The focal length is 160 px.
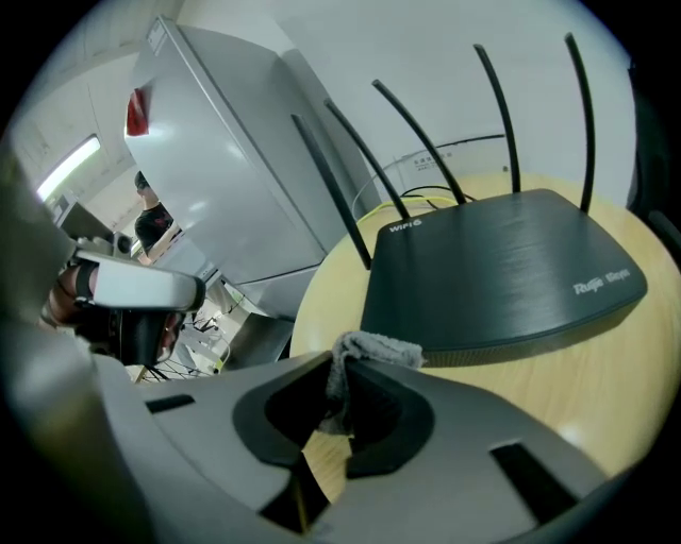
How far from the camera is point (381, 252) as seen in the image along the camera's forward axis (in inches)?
6.93

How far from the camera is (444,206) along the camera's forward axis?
259mm

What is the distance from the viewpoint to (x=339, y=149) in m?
0.617

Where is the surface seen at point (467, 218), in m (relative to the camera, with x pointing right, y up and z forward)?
(0.139, 0.055, 0.144)

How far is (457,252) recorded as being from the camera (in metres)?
0.122

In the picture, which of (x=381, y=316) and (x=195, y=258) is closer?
(x=381, y=316)

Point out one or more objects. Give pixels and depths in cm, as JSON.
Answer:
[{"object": "small grey cloth", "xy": [372, 347], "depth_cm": 10.0}]

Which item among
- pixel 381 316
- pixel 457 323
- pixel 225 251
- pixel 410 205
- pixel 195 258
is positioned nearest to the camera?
pixel 457 323

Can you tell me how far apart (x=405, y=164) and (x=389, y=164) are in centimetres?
4.9

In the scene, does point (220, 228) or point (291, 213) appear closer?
point (291, 213)

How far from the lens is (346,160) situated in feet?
2.121

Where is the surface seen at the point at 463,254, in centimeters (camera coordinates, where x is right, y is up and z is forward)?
(10.5, 1.2, 11.7)

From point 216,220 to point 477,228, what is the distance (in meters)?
0.562

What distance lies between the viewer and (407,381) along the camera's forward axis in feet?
0.211

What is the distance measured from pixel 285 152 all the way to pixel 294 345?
43.4 centimetres

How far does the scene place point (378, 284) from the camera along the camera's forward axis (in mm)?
144

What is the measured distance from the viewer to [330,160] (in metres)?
0.579

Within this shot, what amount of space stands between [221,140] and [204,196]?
182 mm
